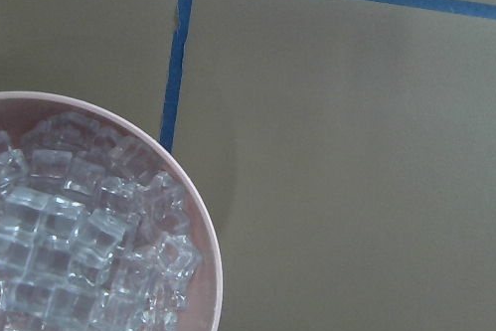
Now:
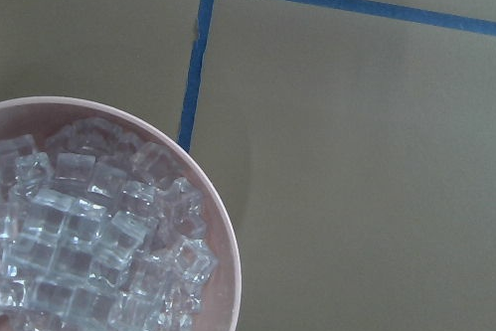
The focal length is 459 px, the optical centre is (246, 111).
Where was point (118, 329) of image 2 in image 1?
[100, 329]
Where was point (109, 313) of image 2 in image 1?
[91, 313]
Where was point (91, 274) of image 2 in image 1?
[71, 273]
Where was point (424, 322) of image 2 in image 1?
[418, 314]
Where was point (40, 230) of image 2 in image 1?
[16, 229]
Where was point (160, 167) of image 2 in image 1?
[139, 162]
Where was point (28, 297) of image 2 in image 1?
[6, 298]
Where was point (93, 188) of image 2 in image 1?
[69, 185]
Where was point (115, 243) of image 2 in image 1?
[94, 241]
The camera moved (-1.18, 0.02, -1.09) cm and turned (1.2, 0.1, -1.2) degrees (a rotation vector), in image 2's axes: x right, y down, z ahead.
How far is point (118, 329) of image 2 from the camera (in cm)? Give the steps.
In image 1: (100, 329)
Lens distortion: small
Corrected for the turn = (100, 329) rotated by (-1.2, -0.1, 1.2) degrees = (93, 338)
Shift in x = 93 − 118 = -25 px
Pixels from centre = 93 − 246 = -153 px
Depth = (focal length × move right − pixels from centre × move ahead) ÷ shift = (459 × (-1.18) − (-153) × (-1.09)) ÷ (-25) = (-541.62 − 166.77) ÷ (-25) = -708.39 ÷ (-25) = 28.3 cm
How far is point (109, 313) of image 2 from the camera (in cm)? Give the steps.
In image 1: (91, 313)
Lens distortion: small
Corrected for the turn = (91, 313) rotated by (-1.2, -0.1, 1.2) degrees = (84, 321)
Shift in x = 84 − 109 = -25 px
Pixels from centre = 84 − 246 = -162 px
Depth = (focal length × move right − pixels from centre × move ahead) ÷ shift = (459 × (-1.18) − (-162) × (-1.09)) ÷ (-25) = (-541.62 − 176.58) ÷ (-25) = -718.2 ÷ (-25) = 28.7 cm
